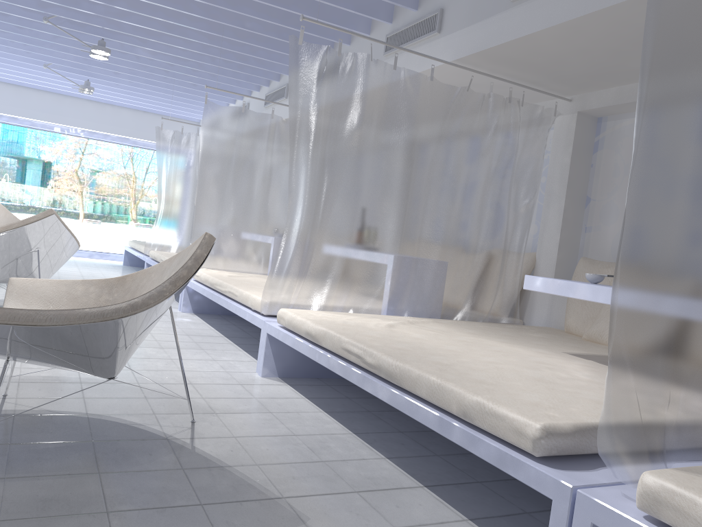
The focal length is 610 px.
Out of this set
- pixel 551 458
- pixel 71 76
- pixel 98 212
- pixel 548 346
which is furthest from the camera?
pixel 98 212

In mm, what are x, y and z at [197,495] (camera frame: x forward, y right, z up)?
(1783, -449, -679)

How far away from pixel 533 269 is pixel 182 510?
329 cm

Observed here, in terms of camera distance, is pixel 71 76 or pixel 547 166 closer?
pixel 547 166

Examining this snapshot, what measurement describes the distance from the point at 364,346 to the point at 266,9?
3.45 metres

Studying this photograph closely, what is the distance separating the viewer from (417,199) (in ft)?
12.3

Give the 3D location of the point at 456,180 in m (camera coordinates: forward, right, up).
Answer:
(3.83, 0.66, 0.52)

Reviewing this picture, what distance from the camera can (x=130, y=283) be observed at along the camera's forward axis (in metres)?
2.59

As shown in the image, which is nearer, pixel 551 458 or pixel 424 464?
pixel 551 458

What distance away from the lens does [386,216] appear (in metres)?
3.65

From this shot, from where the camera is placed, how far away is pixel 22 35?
6214mm

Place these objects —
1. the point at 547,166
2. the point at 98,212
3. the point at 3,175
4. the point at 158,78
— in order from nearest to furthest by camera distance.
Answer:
the point at 547,166
the point at 158,78
the point at 3,175
the point at 98,212

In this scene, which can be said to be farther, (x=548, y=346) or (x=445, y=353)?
(x=548, y=346)

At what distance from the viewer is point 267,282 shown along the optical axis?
3396 mm

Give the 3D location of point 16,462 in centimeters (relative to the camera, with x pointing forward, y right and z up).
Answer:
(184, -101, -60)

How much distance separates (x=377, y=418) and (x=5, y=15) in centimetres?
550

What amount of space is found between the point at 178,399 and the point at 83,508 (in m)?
1.10

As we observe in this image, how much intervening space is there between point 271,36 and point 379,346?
12.2ft

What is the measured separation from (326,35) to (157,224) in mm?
3438

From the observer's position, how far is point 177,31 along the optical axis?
5.53m

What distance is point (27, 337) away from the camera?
183cm

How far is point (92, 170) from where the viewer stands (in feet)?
36.5

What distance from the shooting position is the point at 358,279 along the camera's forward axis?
364 centimetres
